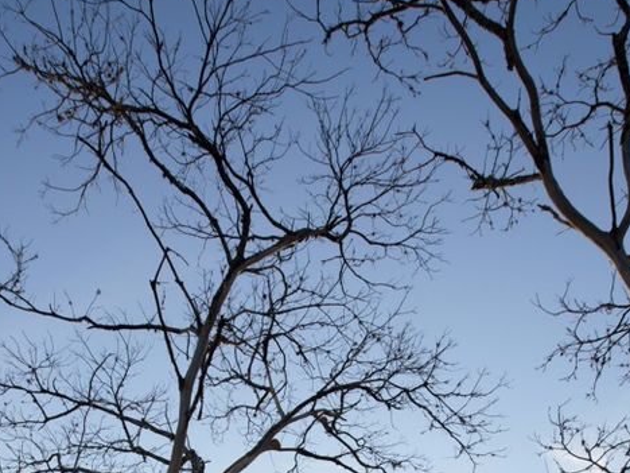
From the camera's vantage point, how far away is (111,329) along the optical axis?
968 centimetres

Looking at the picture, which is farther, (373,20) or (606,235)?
(373,20)

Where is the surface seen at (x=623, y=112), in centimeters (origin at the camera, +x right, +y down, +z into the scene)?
(282, -113, 858)

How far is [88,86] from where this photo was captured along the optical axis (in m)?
8.54

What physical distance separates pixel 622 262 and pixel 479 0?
2624 millimetres

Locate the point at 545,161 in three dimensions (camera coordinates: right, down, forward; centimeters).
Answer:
(195, -64, 793)

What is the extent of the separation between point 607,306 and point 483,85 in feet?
8.12

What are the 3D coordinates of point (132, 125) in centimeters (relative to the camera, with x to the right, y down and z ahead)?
(-175, -106, 888)

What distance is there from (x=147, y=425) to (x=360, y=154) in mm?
3783

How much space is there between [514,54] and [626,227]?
1.73 m

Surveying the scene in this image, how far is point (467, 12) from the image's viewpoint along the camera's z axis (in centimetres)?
814

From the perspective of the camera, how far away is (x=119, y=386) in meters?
10.2

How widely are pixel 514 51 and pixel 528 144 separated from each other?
0.81m

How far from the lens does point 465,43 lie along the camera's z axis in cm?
804

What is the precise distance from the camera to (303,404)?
10175 mm

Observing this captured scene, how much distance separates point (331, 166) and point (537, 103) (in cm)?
254

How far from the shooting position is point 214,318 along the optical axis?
28.7 feet

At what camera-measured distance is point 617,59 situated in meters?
8.42

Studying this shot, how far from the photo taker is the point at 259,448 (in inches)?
385
